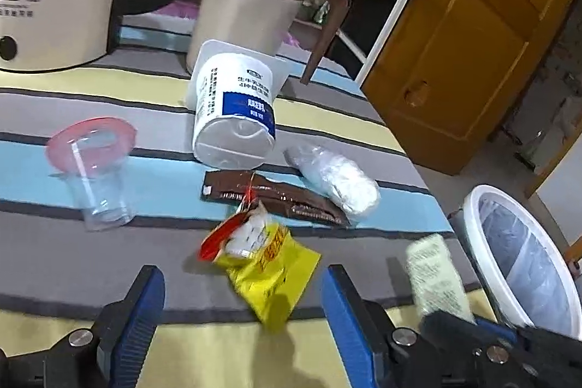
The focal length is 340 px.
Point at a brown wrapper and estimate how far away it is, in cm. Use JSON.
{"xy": [277, 198], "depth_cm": 19.3}
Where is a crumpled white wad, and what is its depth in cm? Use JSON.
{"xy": [337, 173], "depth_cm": 20.5}
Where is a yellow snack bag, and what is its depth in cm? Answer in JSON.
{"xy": [268, 266], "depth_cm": 14.3}
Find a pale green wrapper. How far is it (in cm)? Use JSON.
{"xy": [438, 280], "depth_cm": 16.0}
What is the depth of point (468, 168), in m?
1.75
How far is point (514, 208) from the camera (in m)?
0.35
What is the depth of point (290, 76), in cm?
35.2
